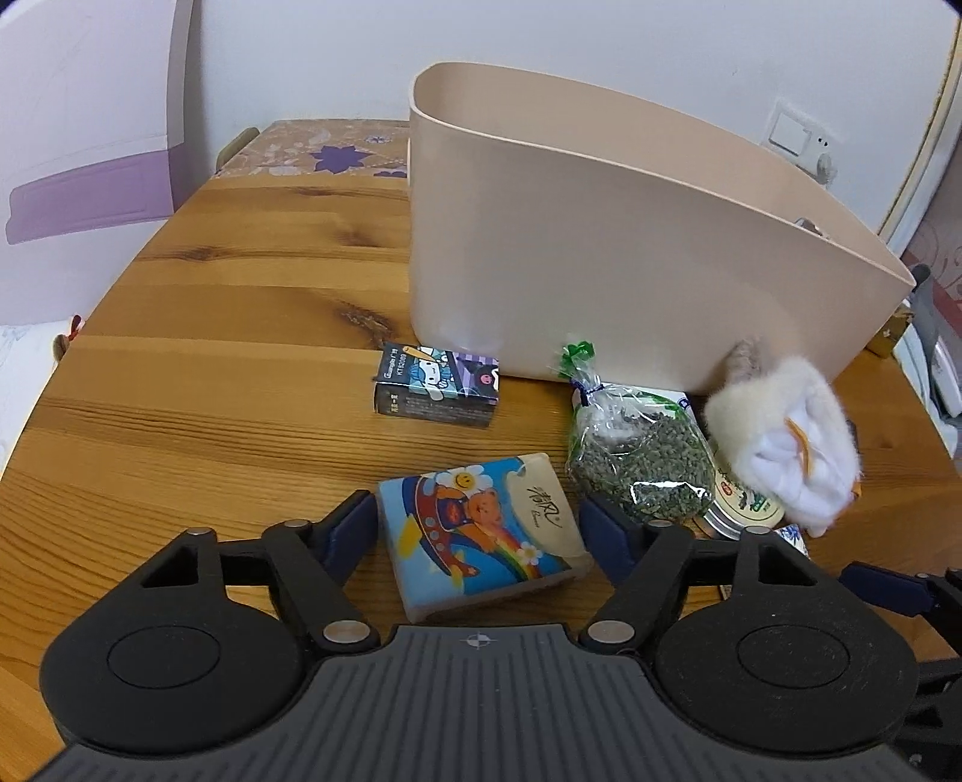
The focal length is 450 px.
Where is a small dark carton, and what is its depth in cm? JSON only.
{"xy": [419, 381], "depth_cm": 18.0}
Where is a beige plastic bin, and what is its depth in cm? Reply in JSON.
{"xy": [572, 210], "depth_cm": 13.6}
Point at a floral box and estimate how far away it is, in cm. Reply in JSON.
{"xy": [475, 533], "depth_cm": 13.5}
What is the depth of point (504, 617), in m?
0.141
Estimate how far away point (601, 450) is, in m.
0.167
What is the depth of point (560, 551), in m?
0.135
